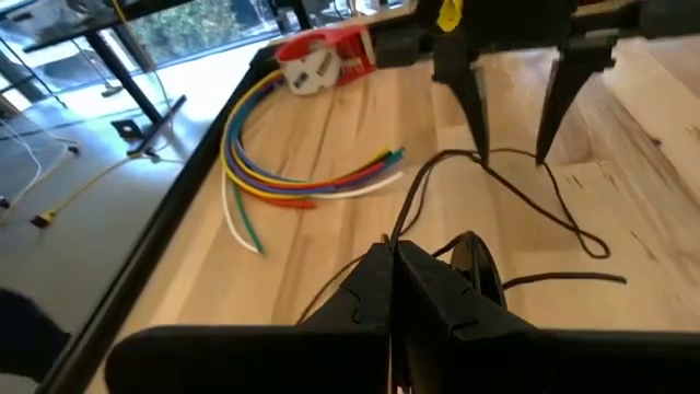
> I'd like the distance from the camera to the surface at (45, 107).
The surface at (45, 107) lies at roughly 3.65 m from the camera.
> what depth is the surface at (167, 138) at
The depth of the surface at (167, 138) is 2.52 m.
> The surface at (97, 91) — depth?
From where the picture was taken, the surface at (97, 91) is about 3.54 m away.
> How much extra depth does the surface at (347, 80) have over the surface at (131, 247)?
The front-to-back separation from the surface at (131, 247) back to the surface at (347, 80) is 0.16 m.
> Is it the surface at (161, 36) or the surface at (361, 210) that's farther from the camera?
From the camera's viewpoint, the farther of the surface at (161, 36) and the surface at (361, 210) is the surface at (161, 36).
